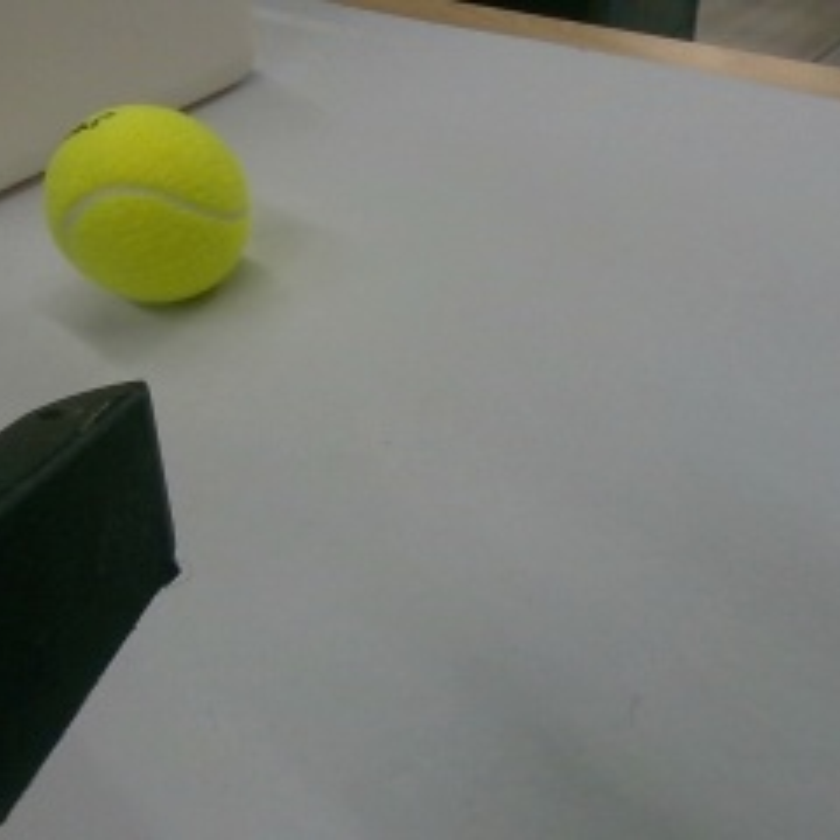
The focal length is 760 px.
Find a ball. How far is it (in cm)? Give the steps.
Pixel: (148, 204)
Edge pixels: (147, 106), (147, 302)
Size in the image = 302 − 106 = 196 px
Physical size ≈ 6.4 cm
Distance from the camera = focal length × physical size / size in the image = 760 × 6.4 / 196 = 24.8 cm
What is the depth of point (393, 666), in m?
0.17
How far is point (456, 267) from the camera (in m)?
0.29
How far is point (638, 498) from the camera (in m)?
0.20
